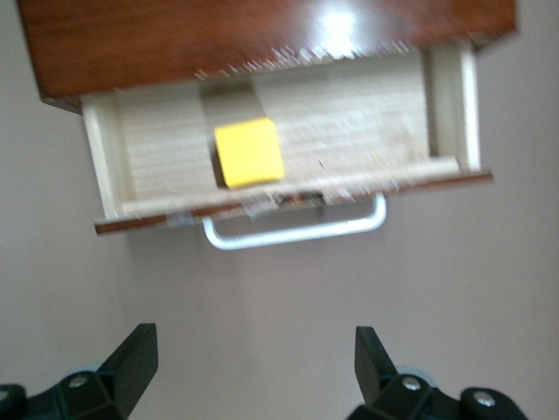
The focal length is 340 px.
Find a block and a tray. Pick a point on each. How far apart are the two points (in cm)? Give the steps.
Block: at (248, 151), depth ≈ 28.6 cm
Tray: at (349, 122), depth ≈ 33.5 cm
Gap in the image plane ≈ 10.3 cm
Depth gap = 33.5 - 28.6 = 4.9 cm
Total distance = √(gap in the image plane² + depth gap²) = √(10.3² + 4.9²) = 11.4 cm
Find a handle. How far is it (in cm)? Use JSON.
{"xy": [296, 233], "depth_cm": 34.9}
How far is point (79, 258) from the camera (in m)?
0.455
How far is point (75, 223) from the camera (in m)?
0.449
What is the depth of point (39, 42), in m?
0.230
